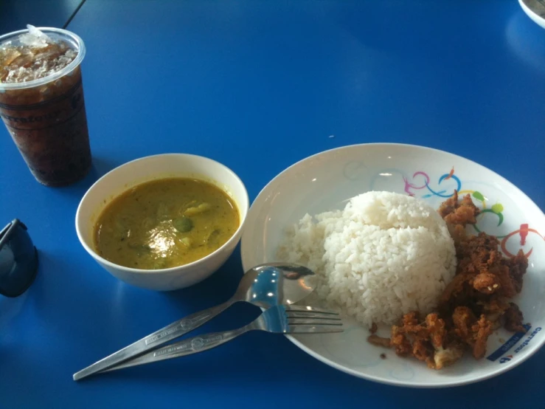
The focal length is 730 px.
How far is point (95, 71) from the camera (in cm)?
76.4
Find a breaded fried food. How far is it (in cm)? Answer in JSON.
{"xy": [464, 297], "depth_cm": 50.3}
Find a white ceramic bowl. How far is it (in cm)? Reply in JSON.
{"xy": [148, 174], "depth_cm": 55.4}
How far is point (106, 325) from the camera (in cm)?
50.6
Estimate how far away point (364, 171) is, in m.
0.611
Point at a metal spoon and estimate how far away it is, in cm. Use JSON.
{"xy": [250, 291], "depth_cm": 50.3}
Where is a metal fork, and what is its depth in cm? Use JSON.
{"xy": [262, 323], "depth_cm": 48.5}
